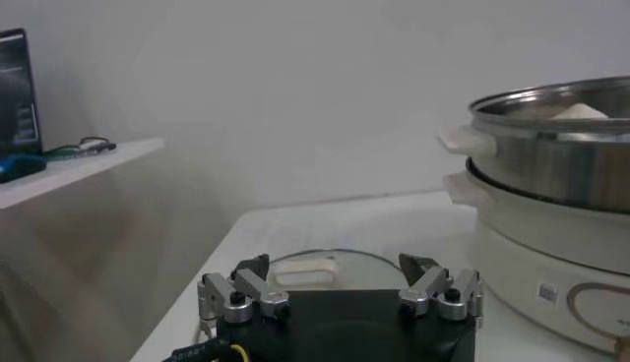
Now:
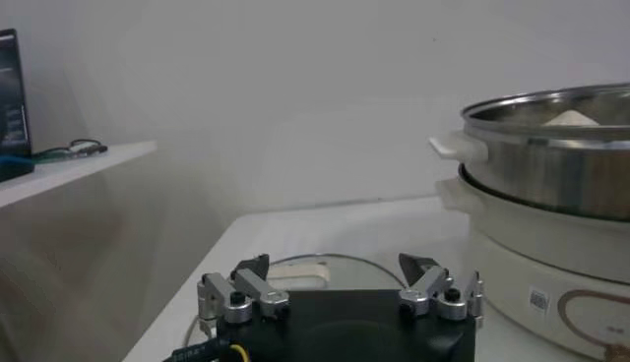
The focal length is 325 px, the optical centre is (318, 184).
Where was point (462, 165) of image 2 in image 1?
[469, 159]
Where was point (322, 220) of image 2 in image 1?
[329, 216]
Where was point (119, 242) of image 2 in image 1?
[128, 238]
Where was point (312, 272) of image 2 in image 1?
[321, 267]
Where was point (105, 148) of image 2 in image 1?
[114, 145]
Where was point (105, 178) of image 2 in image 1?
[114, 175]
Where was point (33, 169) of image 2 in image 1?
[46, 167]
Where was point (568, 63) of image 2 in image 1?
[577, 55]
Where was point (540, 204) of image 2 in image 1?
[549, 197]
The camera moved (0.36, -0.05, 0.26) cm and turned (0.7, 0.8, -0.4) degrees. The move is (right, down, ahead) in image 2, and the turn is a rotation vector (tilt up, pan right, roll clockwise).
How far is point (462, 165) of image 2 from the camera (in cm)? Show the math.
Match in image 1: (469, 159)
Lens distortion: small
Without the rotation = (469, 159) rotated by (-0.7, -0.8, 0.4) degrees = (464, 164)
Shift in x = 464 − 462 = 2 px, too small to triangulate
Depth ≈ 39.3 cm
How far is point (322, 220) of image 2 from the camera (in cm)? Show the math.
Match in image 1: (329, 216)
Lens distortion: small
Without the rotation = (329, 216) rotated by (-0.7, -0.8, 0.4) degrees = (324, 220)
Shift in x = 324 − 322 = 2 px, too small to triangulate
Depth ≈ 67.6 cm
